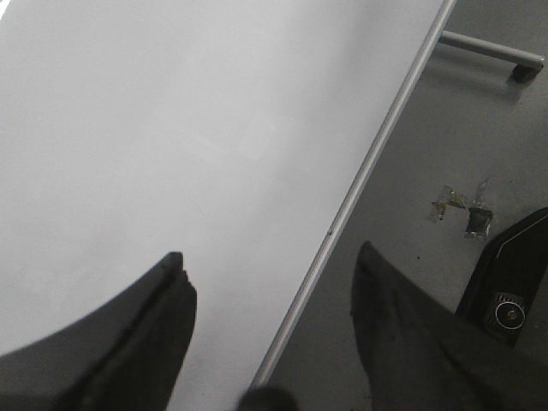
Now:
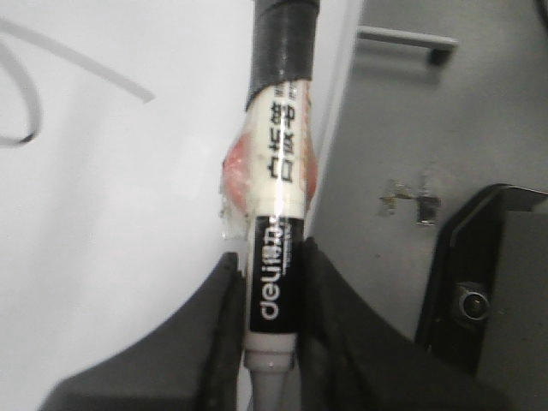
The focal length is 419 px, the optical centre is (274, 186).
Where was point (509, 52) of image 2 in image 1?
out of view
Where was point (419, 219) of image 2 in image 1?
[468, 229]
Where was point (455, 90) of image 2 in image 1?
[530, 110]
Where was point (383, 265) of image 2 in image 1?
[422, 266]
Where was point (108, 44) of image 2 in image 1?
out of view
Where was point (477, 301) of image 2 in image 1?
[512, 311]
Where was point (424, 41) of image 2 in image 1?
[508, 55]
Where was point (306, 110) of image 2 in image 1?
moved
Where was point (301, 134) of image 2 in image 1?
moved
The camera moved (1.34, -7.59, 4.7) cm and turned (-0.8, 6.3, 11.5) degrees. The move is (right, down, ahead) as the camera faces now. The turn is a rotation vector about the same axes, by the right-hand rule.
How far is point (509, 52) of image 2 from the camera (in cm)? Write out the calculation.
Match in image 1: out of view, so can't triangulate
Depth ≈ 108.4 cm
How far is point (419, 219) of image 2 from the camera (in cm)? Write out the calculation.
Match in image 1: (468, 229)
Lens distortion: small
Without the rotation = (468, 229) rotated by (0.8, -6.3, -11.5) degrees = (419, 188)
Disparity in y = 188 - 219 = -31 px
Pixels from centre = 188 - 186 = 2 px
Depth = (focal length * move down - pixels from centre * move ahead) / disparity = (419 * (-7.59) - 2 * 4.7) / (-31) = (-3180.21 - 9.4) / (-31) = -3189.61 / (-31) = 102.9 cm
